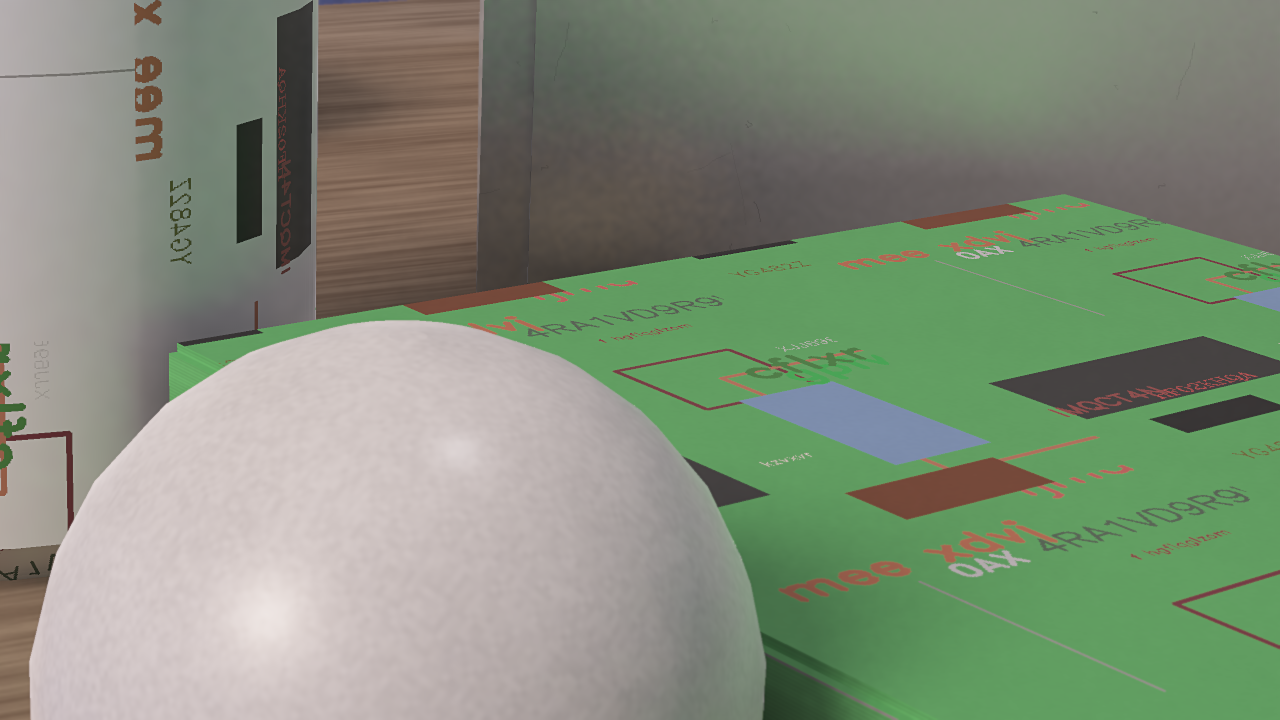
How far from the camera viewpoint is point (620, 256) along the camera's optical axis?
40.4 centimetres

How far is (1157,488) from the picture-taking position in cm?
27.2

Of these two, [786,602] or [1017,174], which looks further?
[1017,174]

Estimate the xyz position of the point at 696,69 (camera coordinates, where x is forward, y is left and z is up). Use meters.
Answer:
(0.396, -0.008, 0.040)

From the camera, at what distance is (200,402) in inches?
8.32

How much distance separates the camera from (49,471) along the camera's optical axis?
30.7 cm

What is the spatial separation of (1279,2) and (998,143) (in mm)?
44

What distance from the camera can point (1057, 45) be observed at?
1.305 feet

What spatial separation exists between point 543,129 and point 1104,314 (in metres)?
0.099

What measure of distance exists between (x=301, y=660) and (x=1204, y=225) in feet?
0.786

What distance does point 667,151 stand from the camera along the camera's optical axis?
1.311 feet

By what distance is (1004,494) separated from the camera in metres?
0.269

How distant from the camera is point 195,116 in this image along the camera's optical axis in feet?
1.004

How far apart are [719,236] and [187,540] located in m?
0.210

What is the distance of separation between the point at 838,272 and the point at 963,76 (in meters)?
0.066

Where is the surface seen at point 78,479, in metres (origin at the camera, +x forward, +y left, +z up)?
(0.309, 0.061, -0.013)

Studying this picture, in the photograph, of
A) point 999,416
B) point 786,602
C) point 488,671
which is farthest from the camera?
point 999,416

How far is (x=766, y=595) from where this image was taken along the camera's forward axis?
0.241 metres

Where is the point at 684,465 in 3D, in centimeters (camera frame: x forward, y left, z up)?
(21.9, -0.3, -0.8)

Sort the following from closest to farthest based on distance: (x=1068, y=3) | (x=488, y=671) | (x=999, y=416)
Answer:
(x=488, y=671) < (x=999, y=416) < (x=1068, y=3)

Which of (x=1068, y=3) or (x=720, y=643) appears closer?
(x=720, y=643)

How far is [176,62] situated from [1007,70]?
0.458ft
